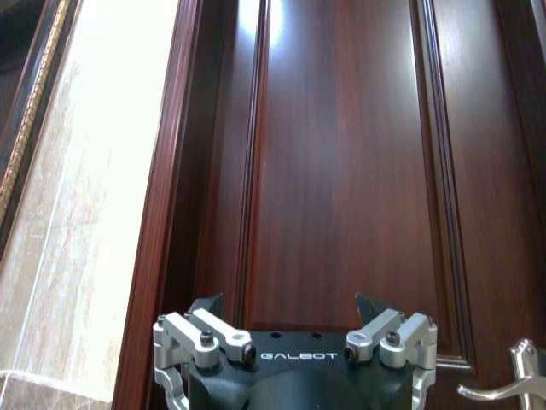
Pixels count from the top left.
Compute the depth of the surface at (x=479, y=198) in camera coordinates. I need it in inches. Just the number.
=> 19
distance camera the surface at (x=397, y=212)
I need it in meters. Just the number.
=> 0.53
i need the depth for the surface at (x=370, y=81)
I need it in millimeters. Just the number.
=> 625
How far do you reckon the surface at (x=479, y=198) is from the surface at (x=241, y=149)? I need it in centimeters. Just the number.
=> 51
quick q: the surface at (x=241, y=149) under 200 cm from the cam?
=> yes
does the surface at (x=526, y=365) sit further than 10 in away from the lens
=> yes
